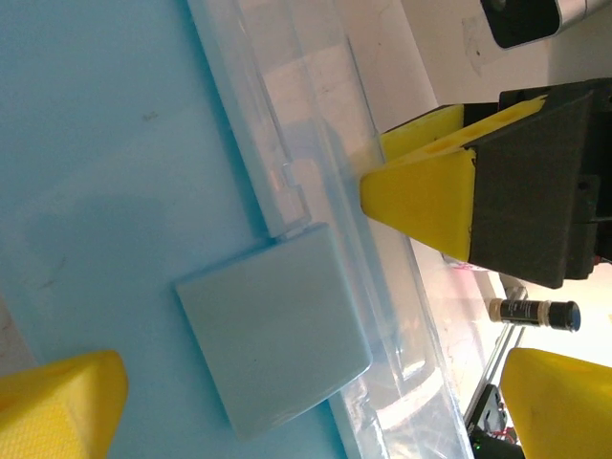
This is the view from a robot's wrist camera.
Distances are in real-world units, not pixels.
distance from the spot at (449, 207) to the spot at (443, 48) is roughly 52.9 cm
From the camera's viewpoint, the farther of the spot at (516, 165) and the spot at (443, 48) is the spot at (443, 48).
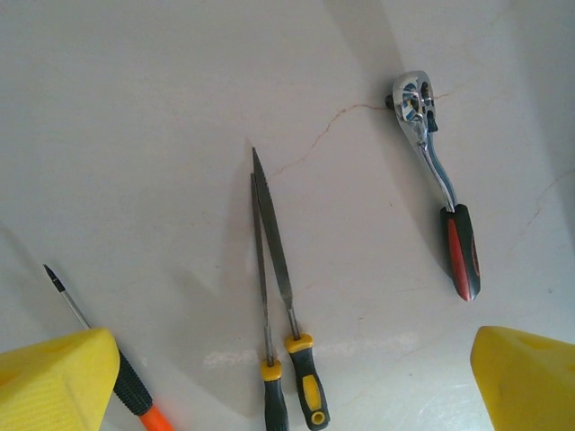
distance from the spot at (248, 282) to the spot at (282, 137) is roughly 8.4 cm
From the camera's viewpoint, the farther of the spot at (549, 314) and the spot at (282, 137) is the spot at (549, 314).
